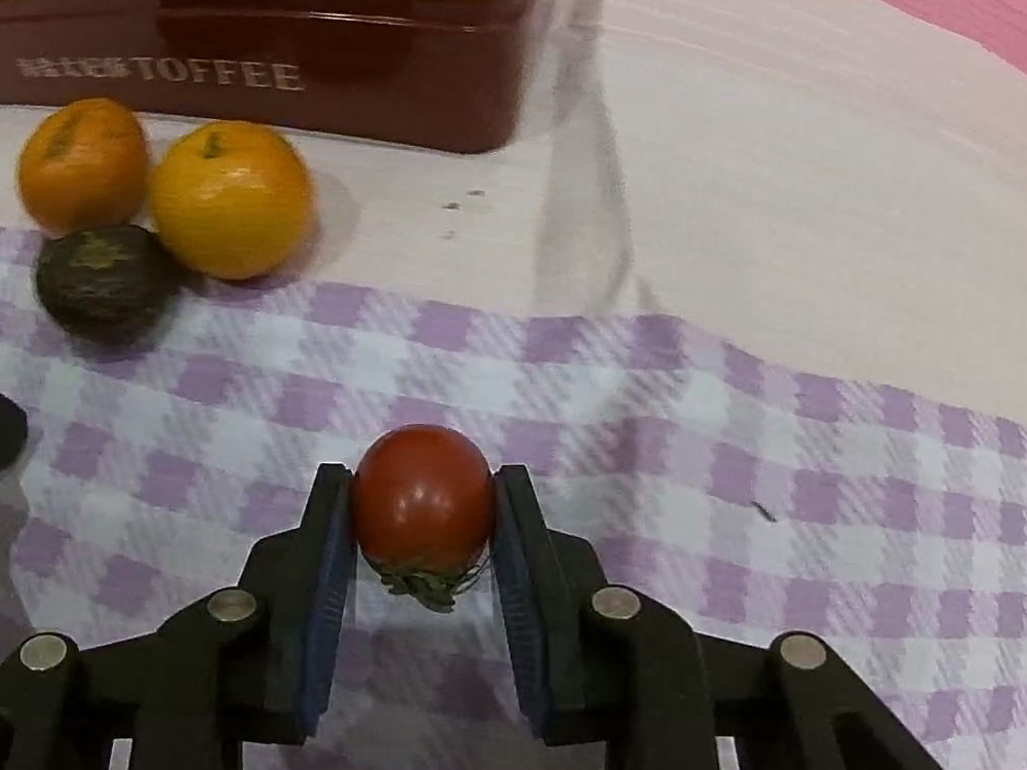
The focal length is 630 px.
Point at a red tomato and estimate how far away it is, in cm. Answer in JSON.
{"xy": [422, 494], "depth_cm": 10.7}
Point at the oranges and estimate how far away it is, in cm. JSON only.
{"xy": [83, 165], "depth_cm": 15.0}
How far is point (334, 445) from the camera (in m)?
0.138
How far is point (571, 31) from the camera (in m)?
0.212
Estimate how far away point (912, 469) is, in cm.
12.4
